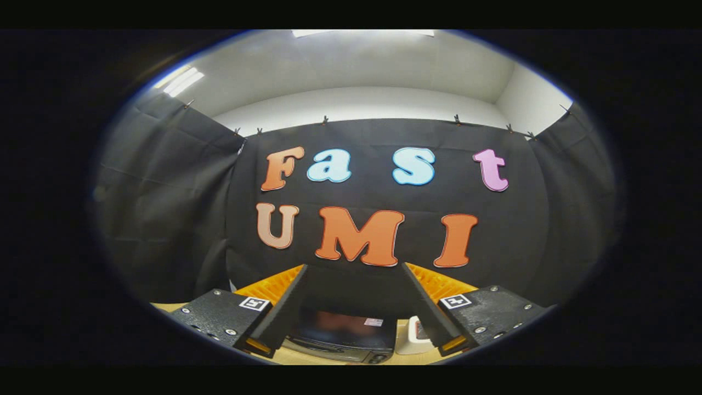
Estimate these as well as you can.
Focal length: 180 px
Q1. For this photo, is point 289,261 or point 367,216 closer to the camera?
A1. point 367,216

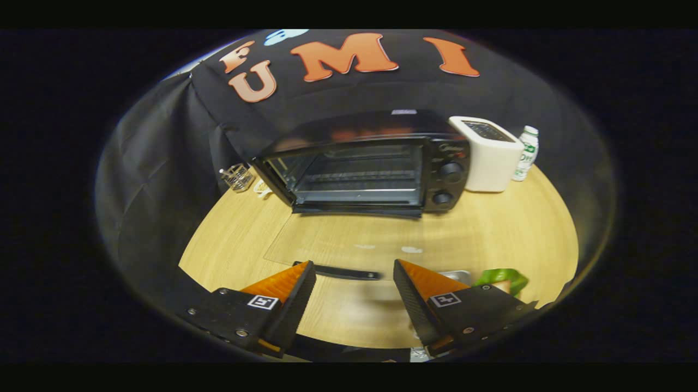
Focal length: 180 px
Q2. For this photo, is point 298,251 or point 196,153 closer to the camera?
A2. point 298,251

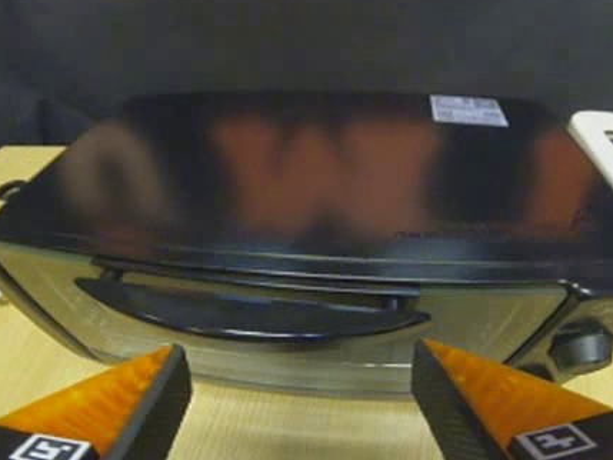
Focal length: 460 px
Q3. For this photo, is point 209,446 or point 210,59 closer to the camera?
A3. point 209,446

